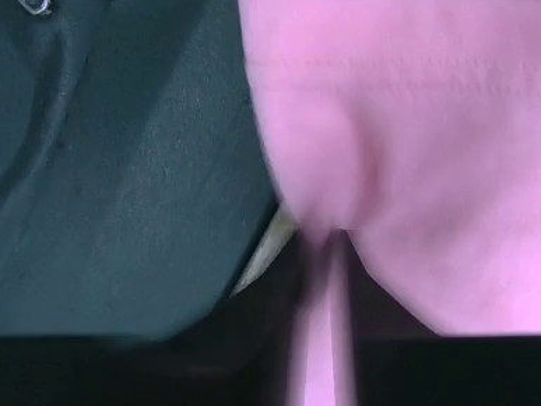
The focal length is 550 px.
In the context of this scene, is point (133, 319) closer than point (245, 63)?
No

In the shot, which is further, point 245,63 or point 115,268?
point 115,268

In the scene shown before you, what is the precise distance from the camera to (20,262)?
0.166m

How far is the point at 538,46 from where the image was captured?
12.0 cm

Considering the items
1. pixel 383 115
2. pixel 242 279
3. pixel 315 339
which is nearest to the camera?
pixel 242 279

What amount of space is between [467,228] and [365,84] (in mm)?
46

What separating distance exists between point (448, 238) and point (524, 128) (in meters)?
0.034

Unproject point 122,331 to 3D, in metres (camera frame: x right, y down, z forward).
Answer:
(-0.043, 0.037, 0.170)

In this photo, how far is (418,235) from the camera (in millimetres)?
141

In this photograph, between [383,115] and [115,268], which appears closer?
[383,115]

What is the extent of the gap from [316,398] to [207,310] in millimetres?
81

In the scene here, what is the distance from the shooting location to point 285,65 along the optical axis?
0.131 metres

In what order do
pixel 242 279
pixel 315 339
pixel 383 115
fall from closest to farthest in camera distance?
pixel 242 279 < pixel 383 115 < pixel 315 339

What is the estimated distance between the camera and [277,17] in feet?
0.417

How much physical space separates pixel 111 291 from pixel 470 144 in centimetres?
10.7

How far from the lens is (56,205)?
0.157m

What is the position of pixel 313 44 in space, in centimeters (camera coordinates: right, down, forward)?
(1.0, -3.7, 12.8)

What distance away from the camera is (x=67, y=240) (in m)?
0.160

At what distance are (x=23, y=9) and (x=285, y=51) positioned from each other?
0.063 metres

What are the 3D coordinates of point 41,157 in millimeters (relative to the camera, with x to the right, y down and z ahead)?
(-59, -12, 151)

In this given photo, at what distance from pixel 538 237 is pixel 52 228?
0.131 meters

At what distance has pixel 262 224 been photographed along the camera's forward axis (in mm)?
150

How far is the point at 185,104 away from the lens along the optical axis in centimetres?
13.9
